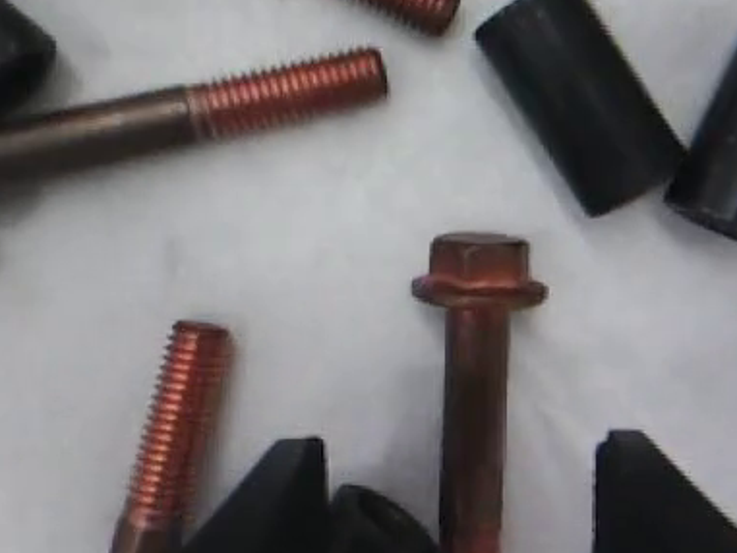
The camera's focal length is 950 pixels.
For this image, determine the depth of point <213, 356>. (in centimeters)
14.2
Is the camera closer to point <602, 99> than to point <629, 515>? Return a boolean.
False
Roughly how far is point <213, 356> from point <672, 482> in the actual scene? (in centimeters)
7.1
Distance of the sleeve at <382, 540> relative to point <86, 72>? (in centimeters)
8.1
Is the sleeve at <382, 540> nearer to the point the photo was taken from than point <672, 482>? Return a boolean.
False
